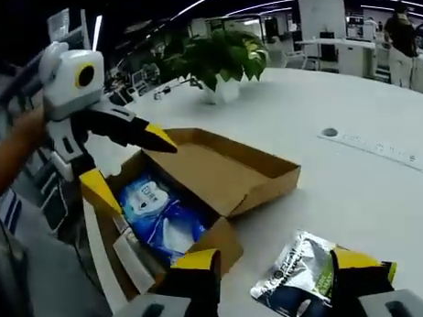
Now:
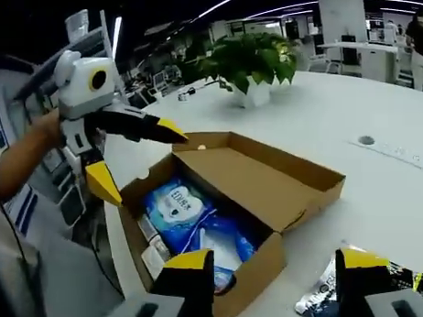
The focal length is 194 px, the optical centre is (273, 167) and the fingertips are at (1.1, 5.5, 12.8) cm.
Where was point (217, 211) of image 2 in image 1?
[179, 202]
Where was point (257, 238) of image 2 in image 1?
[209, 224]
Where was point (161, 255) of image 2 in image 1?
[131, 245]
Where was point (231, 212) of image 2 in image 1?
[190, 202]
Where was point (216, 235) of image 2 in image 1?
[178, 223]
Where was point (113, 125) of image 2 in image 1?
[100, 127]
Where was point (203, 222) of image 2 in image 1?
[167, 212]
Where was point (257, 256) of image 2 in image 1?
[206, 238]
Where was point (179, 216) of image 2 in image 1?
[147, 208]
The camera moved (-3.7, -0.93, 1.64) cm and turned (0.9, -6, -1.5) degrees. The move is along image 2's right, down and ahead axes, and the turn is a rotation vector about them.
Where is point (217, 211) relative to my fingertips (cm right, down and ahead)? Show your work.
Match in image 1: (179, 202)
Lens distortion: too large to triangulate
Estimated depth ~ 26.9 cm
Right of the camera ~ -8.2 cm
Down from the camera ~ 6.5 cm
From the fingertips = (right, down, depth) - fingertips = (-8.2, 6.5, 26.9) - (1.1, 5.5, 12.8) = (-9.3, 1.0, 14.1) cm
Between the fingers? no
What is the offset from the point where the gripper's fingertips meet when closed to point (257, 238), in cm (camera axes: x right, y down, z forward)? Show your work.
Match in image 1: (209, 224)
Lens distortion: too large to triangulate
Estimated depth ~ 22.5 cm
Right of the camera ~ -2.0 cm
Down from the camera ~ 8.8 cm
From the fingertips = (right, down, depth) - fingertips = (-2.0, 8.8, 22.5) - (1.1, 5.5, 12.8) = (-3.1, 3.3, 9.7) cm
Between the fingers? no
